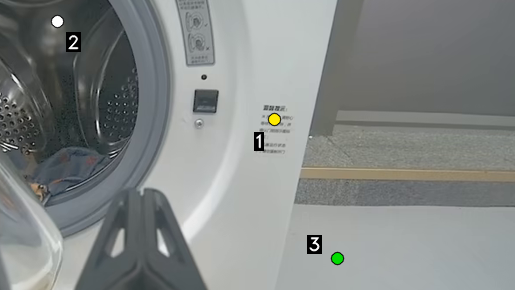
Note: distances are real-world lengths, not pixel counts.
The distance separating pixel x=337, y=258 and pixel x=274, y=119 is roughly 29.3 inches.
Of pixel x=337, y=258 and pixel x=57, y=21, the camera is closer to pixel x=57, y=21.
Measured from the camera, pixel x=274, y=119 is 15.9 inches away.
